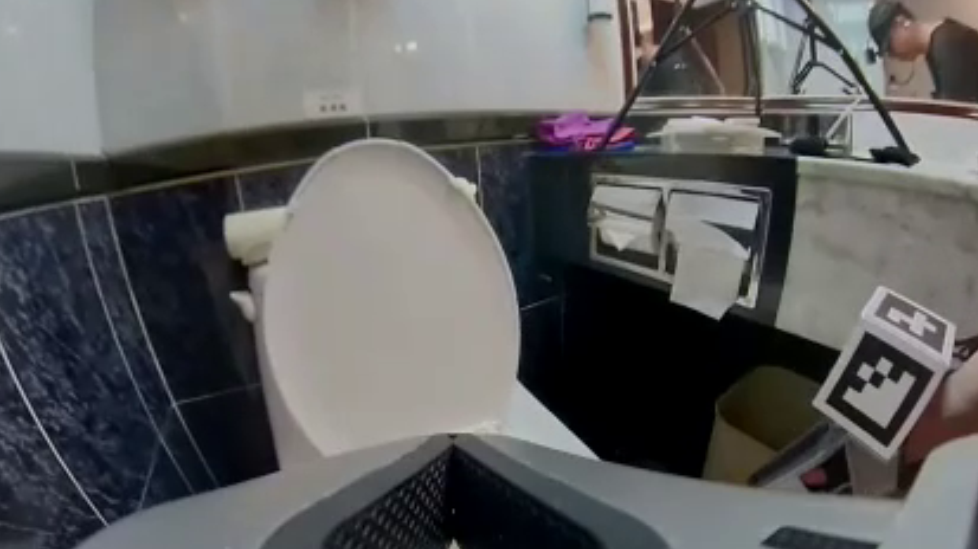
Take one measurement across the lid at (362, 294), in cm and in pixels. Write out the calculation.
Real span ≈ 34.1 cm
Edges: (263, 311), (508, 270)
Span in the image = √((508 − 263)² + (311 − 270)²) = 248 px
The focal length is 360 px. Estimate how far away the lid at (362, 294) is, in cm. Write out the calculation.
Distance from the camera = focal length × real span ÷ span in the image = 360 × 34.1 ÷ 248 = 49.5 cm
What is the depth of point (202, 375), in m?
0.587
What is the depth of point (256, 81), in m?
0.526
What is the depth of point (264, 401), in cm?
64.9
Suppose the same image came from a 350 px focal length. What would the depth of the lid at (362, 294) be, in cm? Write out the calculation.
Distance from the camera = focal length × real span ÷ span in the image = 350 × 34.1 ÷ 248 = 48.1 cm
